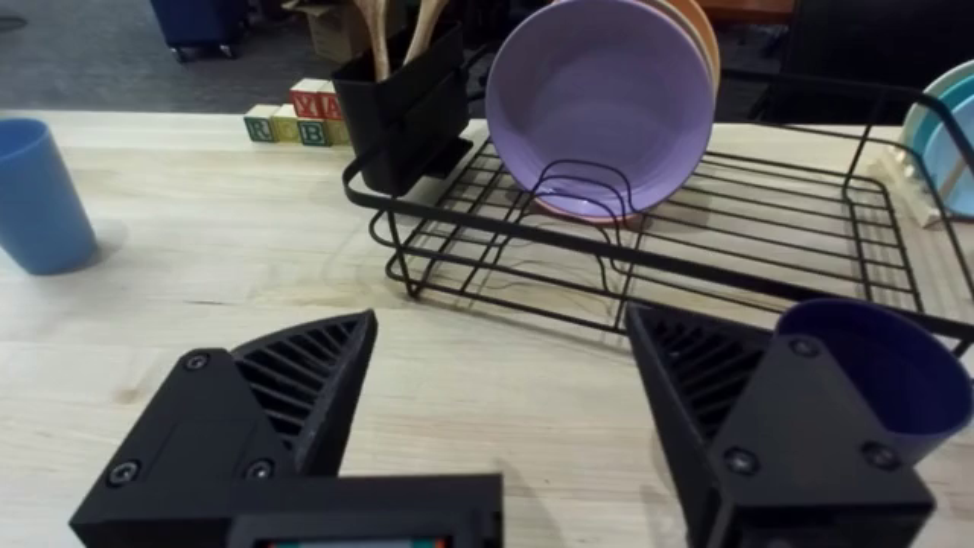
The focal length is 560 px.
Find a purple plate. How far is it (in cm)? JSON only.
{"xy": [600, 105], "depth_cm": 44.3}
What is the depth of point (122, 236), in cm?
47.4
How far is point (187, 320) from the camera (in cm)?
39.8
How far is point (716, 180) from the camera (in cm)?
53.4
